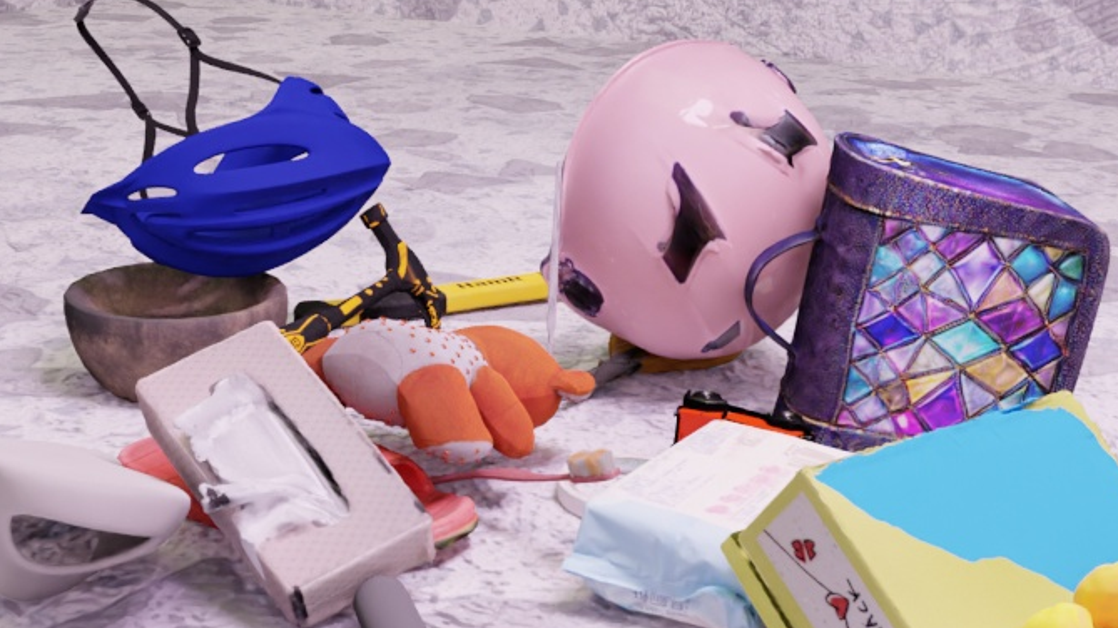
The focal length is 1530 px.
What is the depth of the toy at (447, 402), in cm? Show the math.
Endpoints: (333, 335), (532, 453)
Actual size: about 14.9 cm
Apparent size = sqrt((532 - 333)^2 + (453 - 335)^2) = 231 px
Depth = focal length * actual size / apparent size = 1530 * 14.9 / 231 = 98.7 cm
